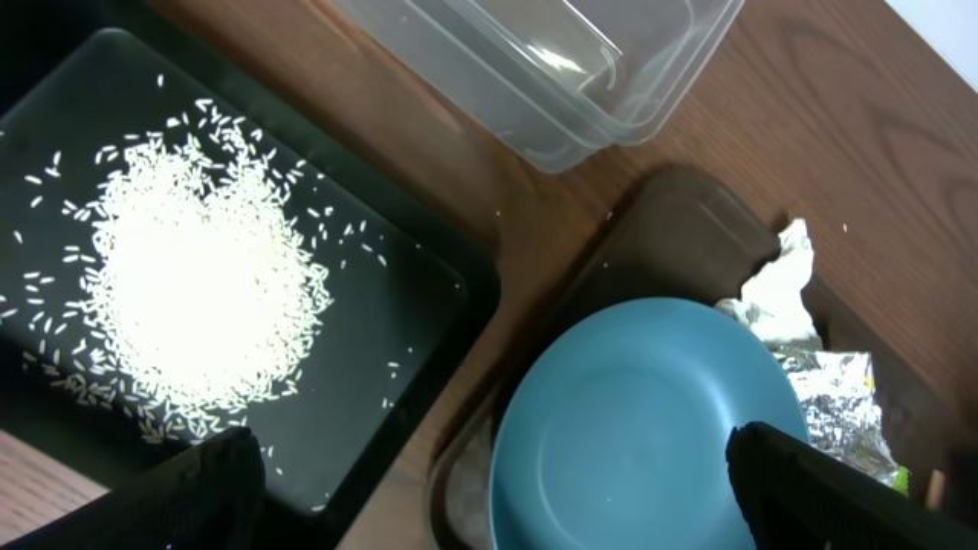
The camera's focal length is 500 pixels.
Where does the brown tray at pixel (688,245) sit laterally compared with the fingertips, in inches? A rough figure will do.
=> right by 5in
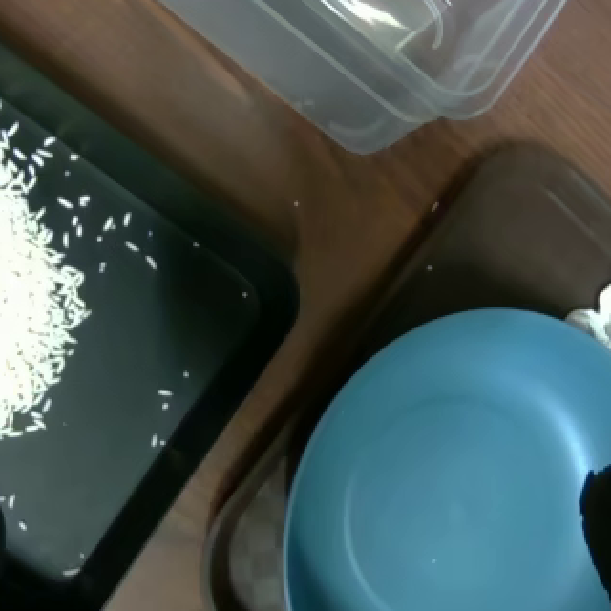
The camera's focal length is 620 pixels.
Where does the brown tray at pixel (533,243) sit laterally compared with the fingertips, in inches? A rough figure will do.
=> right by 5in
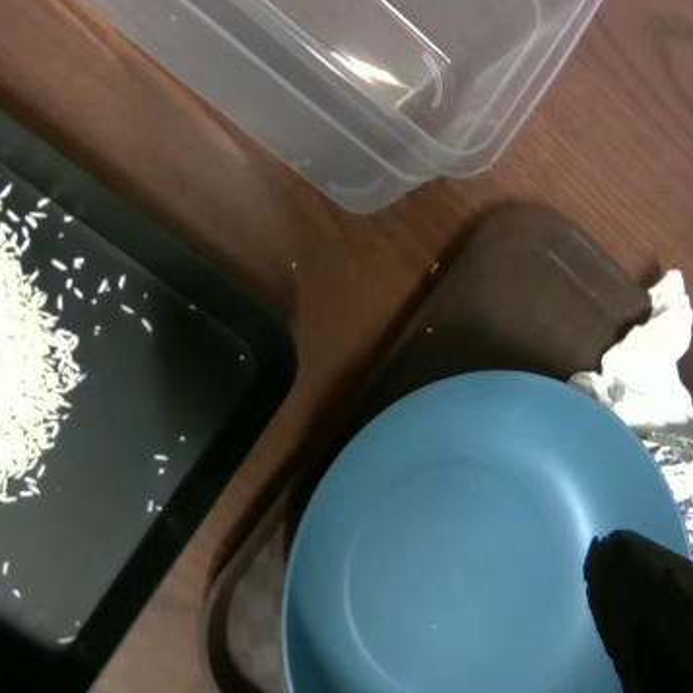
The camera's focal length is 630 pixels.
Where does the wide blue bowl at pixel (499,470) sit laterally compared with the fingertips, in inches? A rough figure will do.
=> right by 4in
